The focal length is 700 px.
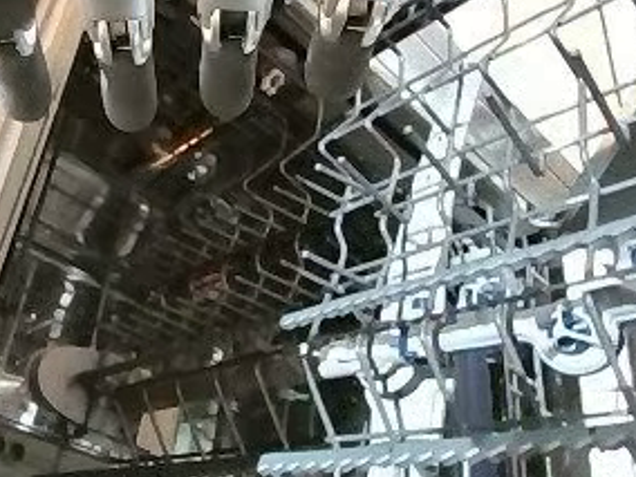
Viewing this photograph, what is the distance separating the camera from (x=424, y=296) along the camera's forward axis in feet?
1.309

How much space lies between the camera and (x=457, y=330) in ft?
1.246

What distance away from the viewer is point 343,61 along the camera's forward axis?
18.0 centimetres

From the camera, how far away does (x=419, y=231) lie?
1.478ft

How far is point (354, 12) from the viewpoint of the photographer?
0.161m
